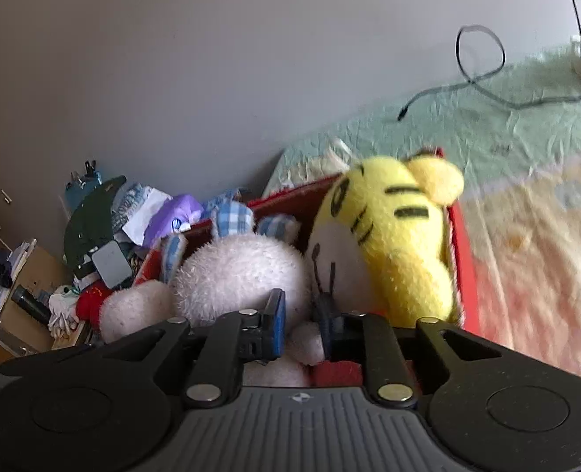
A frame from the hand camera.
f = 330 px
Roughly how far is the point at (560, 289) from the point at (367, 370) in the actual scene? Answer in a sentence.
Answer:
A string stretched from the point at (560, 289) to the point at (367, 370) would measure 9.0in.
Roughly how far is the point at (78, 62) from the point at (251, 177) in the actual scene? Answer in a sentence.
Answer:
A string stretched from the point at (78, 62) to the point at (251, 177) would measure 22.2in.
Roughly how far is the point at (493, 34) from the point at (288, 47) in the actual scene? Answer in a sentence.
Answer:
A string stretched from the point at (493, 34) to the point at (288, 47) would measure 14.5in.
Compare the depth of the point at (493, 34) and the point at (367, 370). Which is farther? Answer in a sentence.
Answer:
Given the point at (493, 34) and the point at (367, 370), the farther one from the lens is the point at (493, 34).
